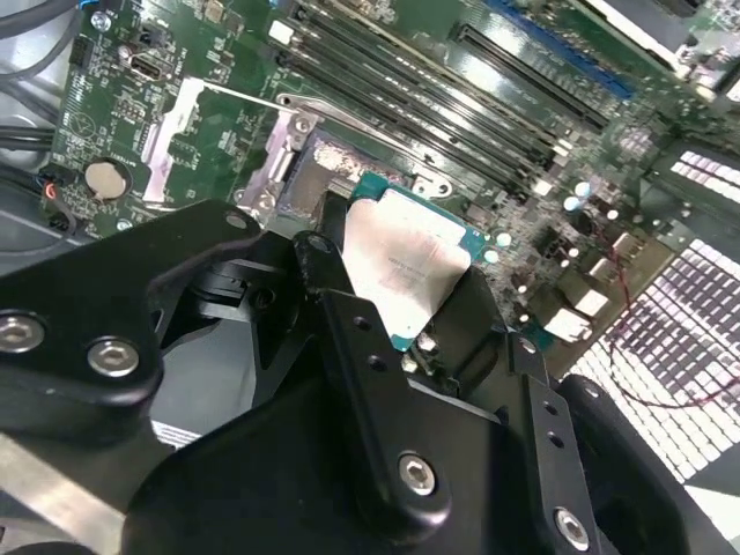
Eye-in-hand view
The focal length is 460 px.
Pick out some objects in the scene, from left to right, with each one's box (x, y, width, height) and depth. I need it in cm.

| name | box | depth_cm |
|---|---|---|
| black cable | [0, 10, 84, 77] | 18.2 |
| black cable | [0, 82, 60, 43] | 23.7 |
| black cable | [0, 184, 77, 73] | 22.6 |
| green motherboard | [52, 0, 688, 324] | 23.7 |
| black memory slot | [303, 37, 230, 136] | 21.4 |
| black memory slot | [305, 12, 250, 145] | 23.8 |
| black memory slot | [310, 17, 240, 148] | 23.9 |
| black memory slot | [453, 24, 155, 109] | 22.6 |
| perforated metal panel | [572, 240, 168, 242] | 21.7 |

